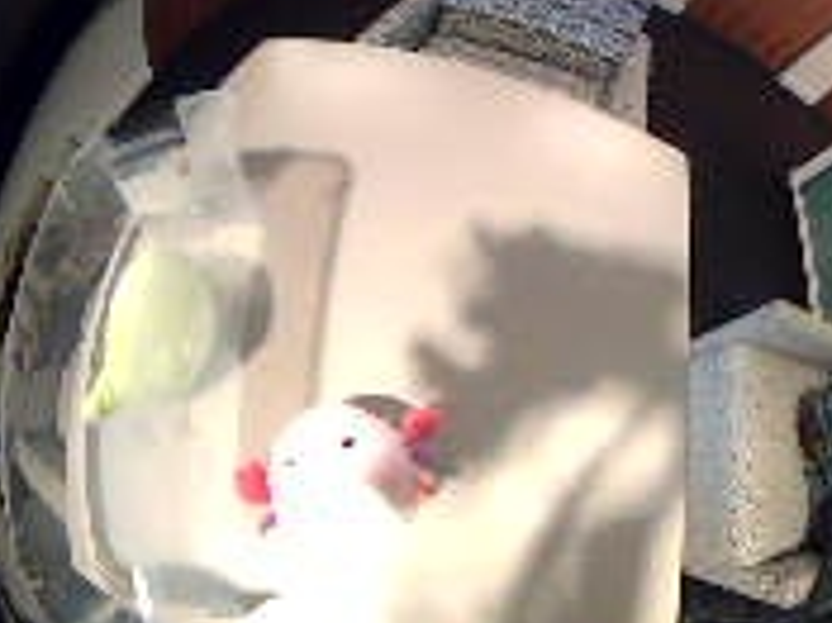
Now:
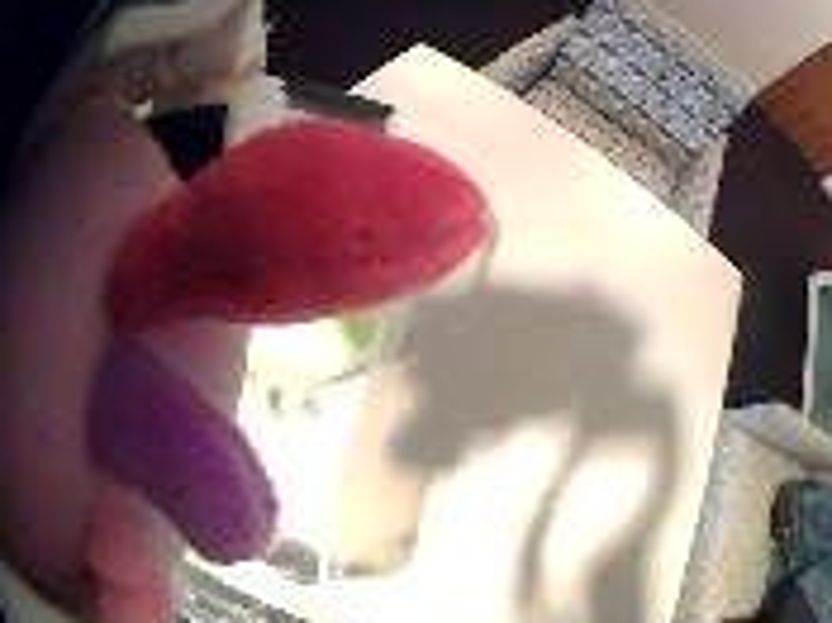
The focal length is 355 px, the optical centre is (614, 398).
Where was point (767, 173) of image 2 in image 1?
[715, 81]
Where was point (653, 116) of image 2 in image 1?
[557, 33]
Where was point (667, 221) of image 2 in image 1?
[573, 113]
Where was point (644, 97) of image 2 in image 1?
[542, 18]
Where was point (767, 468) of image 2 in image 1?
[782, 380]
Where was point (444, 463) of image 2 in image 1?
hidden
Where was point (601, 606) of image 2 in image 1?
[579, 588]
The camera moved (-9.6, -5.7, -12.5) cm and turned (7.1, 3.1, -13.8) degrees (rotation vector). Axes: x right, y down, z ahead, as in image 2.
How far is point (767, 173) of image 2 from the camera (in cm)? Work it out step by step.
In image 1: (715, 81)
Lens distortion: too large to triangulate
Depth by eye ≈ 293.4 cm
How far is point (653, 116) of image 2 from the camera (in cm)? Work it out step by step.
In image 1: (557, 33)
Lens distortion: too large to triangulate
Depth by eye ≈ 112.6 cm
